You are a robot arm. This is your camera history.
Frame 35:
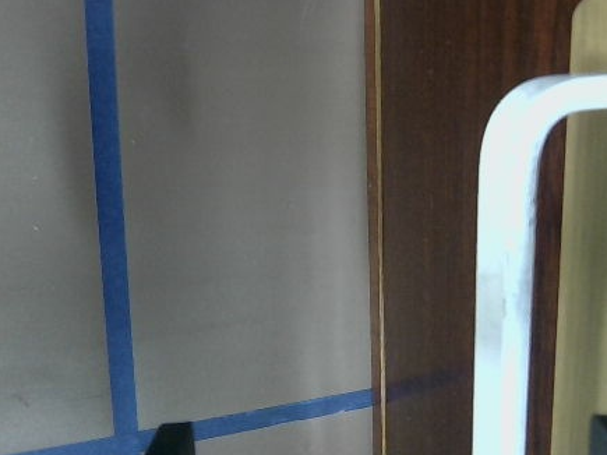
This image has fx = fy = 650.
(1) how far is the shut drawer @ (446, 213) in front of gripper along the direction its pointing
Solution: 8.3 centimetres
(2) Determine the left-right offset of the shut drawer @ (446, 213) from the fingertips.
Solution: Right by 2.7 centimetres
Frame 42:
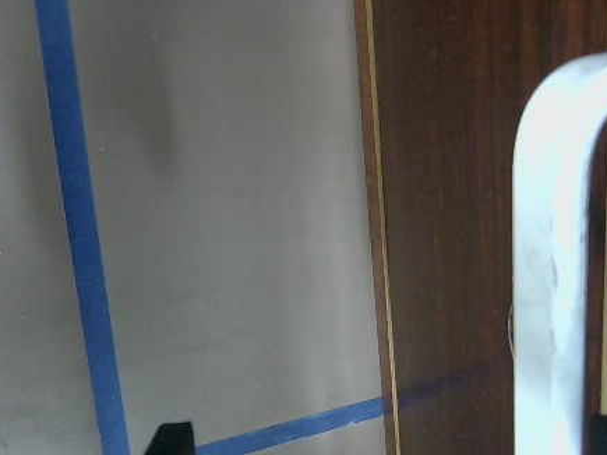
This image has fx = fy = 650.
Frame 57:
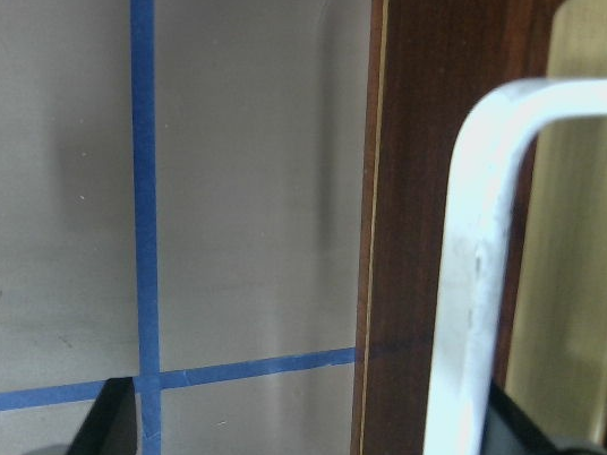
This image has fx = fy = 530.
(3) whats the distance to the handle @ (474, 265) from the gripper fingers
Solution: 6.6 centimetres
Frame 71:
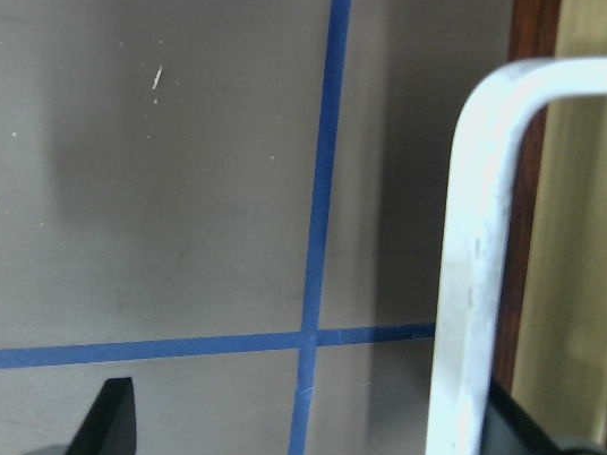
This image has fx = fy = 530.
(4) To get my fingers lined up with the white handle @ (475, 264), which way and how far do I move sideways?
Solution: Right by 4.7 centimetres
